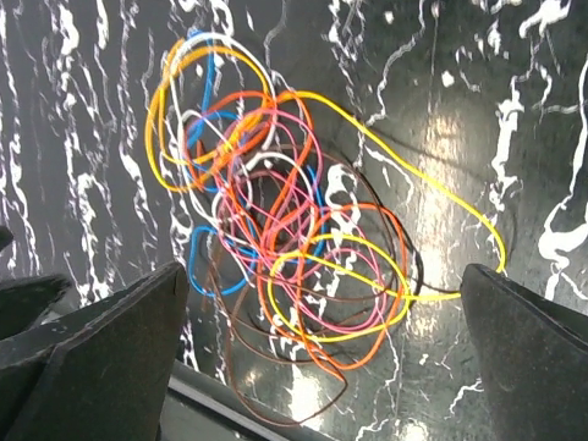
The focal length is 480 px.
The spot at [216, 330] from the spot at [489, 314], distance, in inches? The straight-line distance between the spot at [216, 330] and the spot at [489, 314] is 12.3 in.
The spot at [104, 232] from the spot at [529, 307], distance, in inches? The straight-line distance between the spot at [104, 232] and the spot at [529, 307] is 17.4 in.
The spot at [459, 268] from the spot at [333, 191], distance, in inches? The straight-line distance between the spot at [459, 268] and the spot at [333, 191] is 3.6 in.
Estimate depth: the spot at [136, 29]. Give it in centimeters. From the lens, the spot at [136, 29] is about 38.7 cm away.
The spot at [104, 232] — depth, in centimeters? Seen from the camera, the spot at [104, 232] lies at a depth of 47.7 cm.
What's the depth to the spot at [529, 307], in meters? The z-distance from the camera to the spot at [529, 307] is 0.101 m.
